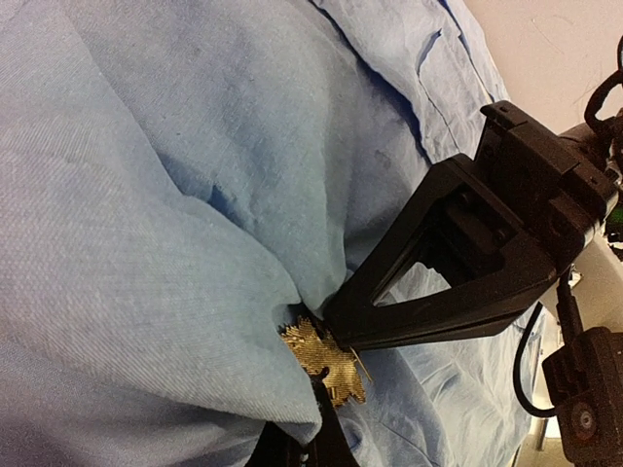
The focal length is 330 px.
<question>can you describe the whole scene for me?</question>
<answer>rumpled light blue fabric fills most of the view, with a small gold, ridged item partly tucked among its folds. a black robot gripper with an open triangular finger comes in from the right, touching down near the gold item, and another dark gripper tip shows at the bottom. there are black cables and a small dark device on the right, with a pale surface in the top right corner.</answer>
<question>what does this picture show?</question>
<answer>a black robotic gripper reaches down to a small gold, jagged-edged item among folds of light blue fabric.</answer>
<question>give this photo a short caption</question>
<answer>robot gripper at a gold item on blue fabric</answer>
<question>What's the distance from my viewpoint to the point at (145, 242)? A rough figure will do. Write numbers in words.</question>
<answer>sixty-one millimetres</answer>
